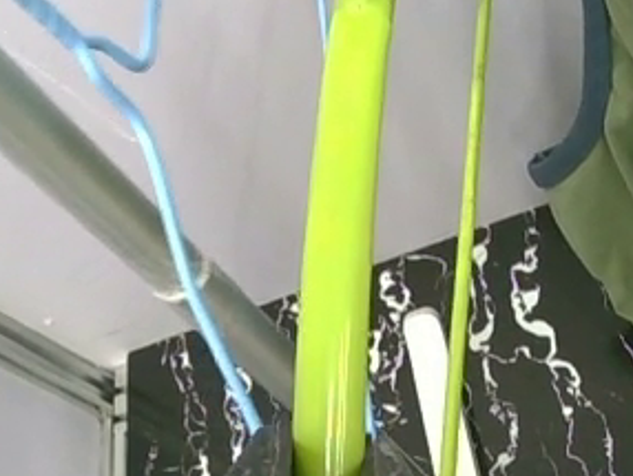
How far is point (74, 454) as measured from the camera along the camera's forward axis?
79.0 cm

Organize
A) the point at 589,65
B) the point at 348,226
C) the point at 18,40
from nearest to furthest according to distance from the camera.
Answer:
the point at 348,226 → the point at 589,65 → the point at 18,40

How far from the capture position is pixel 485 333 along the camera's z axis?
2.149ft

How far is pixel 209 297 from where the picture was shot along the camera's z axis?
293 mm

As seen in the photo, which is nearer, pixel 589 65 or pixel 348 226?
pixel 348 226

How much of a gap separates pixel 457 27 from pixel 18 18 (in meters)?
0.254

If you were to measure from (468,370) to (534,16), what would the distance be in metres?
0.259

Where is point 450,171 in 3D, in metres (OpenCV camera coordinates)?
(0.101, -0.048, 0.653)

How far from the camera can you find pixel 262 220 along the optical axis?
67.6 centimetres

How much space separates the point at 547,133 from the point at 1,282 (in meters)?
0.443

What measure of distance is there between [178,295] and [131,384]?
1.783 ft

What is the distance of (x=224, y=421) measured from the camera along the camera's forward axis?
728mm

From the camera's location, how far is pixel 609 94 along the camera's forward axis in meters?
0.428

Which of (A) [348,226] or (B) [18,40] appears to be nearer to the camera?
(A) [348,226]

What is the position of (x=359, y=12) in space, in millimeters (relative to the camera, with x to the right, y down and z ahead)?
(7, -37, 147)

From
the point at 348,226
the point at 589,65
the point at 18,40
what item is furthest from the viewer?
the point at 18,40

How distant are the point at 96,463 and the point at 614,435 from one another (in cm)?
47.5

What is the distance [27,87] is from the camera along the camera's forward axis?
0.752 feet

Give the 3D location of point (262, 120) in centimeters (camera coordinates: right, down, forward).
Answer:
(-3.5, -7.6, 58.6)

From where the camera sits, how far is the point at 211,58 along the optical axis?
539 millimetres

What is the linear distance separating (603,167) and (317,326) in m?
0.390

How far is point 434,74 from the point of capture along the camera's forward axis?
22.50 inches
